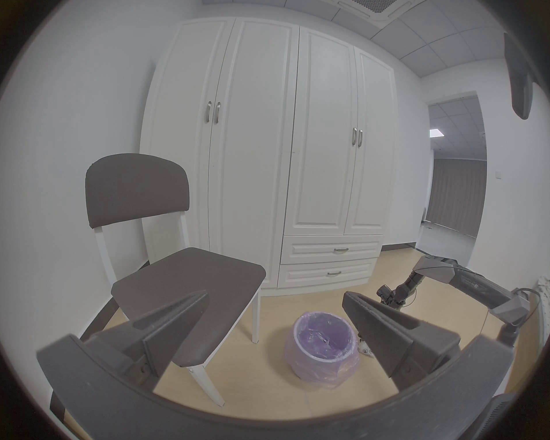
The range from the camera to point 318,190 is 79.4 cm.
From the viewpoint, point 289,312 is farther than point 233,270 by approximately 34.2 cm.
The image puts point 406,272 at a depth of 124.0 cm.
The camera's distance to point 347,203 comes out to 84.9 cm.
Between point 170,198 and point 289,312, the distance is 85.6 cm.
distance from point 318,190 to point 315,199 is roughly 5.1 cm
